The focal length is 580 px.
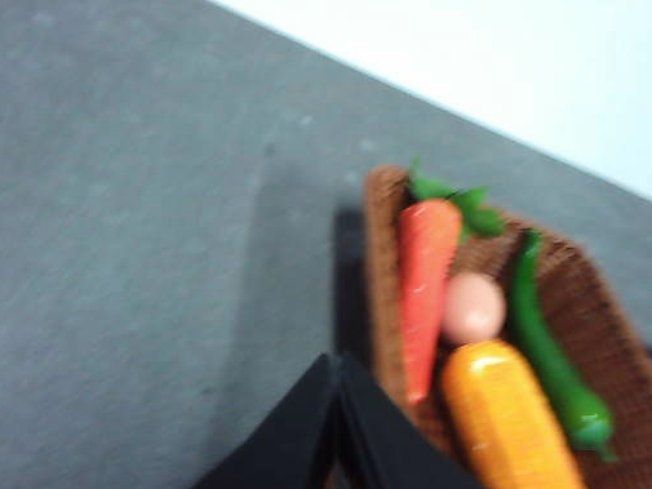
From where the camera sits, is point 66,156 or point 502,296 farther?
point 502,296

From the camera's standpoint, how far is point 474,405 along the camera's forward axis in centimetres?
30.6

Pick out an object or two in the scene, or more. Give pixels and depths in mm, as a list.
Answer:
- basket (630, 422): 351 mm
- corn (514, 435): 289 mm
- carrot (426, 280): 360 mm

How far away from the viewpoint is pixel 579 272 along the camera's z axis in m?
0.45

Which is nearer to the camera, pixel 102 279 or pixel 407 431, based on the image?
pixel 407 431

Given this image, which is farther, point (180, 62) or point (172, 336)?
point (180, 62)

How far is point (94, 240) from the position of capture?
0.34 meters

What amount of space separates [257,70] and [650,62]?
50.1 centimetres

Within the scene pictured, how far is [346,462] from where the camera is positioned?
0.365ft

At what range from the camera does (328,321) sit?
0.37 meters

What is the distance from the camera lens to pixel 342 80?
2.295 ft

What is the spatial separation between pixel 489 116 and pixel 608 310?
437 millimetres

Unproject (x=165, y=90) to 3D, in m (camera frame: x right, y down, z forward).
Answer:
(-0.138, -0.133, 0.505)

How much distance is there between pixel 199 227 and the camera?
389mm

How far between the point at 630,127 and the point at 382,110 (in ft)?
1.20

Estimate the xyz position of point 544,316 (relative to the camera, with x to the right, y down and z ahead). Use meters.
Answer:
(0.164, 0.054, 0.442)

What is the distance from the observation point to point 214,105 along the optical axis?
52.2 cm

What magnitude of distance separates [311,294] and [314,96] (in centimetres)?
31.0
